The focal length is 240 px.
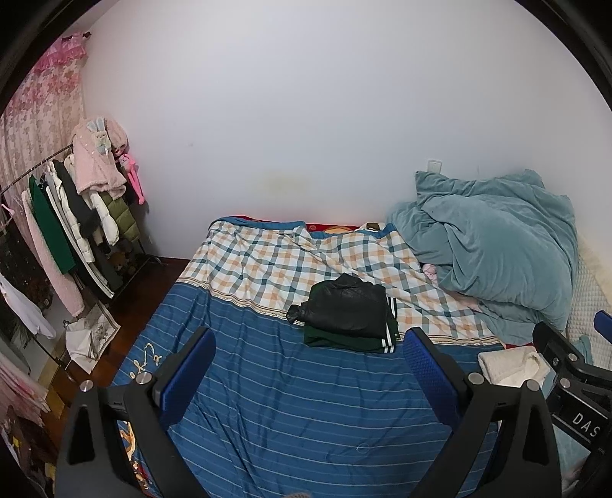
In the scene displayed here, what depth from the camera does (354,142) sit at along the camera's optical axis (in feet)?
3.345

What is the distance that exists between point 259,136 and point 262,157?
0.118 metres

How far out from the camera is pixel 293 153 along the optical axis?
1.116 meters

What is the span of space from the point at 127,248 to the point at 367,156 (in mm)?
2106

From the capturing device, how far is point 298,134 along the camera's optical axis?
3.434 feet

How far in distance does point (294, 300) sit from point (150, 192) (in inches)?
55.27

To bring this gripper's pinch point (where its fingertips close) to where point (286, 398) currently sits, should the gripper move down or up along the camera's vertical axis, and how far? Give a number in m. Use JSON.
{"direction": "down", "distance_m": 0.366}

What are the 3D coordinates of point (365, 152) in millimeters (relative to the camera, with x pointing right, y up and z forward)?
(281, 519, 1039)

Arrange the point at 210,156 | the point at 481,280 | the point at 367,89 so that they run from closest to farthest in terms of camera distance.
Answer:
the point at 481,280, the point at 367,89, the point at 210,156

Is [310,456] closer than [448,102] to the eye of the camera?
Yes

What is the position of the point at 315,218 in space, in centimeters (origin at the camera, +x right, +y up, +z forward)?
(4.6, 23.1, 132.6)

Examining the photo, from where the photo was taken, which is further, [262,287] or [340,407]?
[262,287]

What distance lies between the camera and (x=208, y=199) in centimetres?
137.8

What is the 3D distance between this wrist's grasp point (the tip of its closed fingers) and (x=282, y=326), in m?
0.712

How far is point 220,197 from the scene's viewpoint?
135.6 cm

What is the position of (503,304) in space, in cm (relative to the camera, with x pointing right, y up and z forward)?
(72.0, -16.5, 63.3)

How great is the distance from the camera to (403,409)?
0.537 metres

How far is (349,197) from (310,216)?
0.827 feet

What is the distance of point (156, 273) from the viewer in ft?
5.615

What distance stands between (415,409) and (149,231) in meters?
2.127

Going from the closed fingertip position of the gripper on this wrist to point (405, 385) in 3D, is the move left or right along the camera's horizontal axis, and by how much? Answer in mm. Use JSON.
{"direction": "right", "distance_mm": 297}

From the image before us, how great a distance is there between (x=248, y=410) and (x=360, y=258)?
29.32 inches

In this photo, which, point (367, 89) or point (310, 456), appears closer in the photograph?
point (310, 456)

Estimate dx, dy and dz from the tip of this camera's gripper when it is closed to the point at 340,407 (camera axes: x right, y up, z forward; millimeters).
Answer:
(93, -381, 439)

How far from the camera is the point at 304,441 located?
49.2 cm

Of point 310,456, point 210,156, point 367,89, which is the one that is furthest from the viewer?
point 210,156

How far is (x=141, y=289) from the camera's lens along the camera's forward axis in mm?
1573
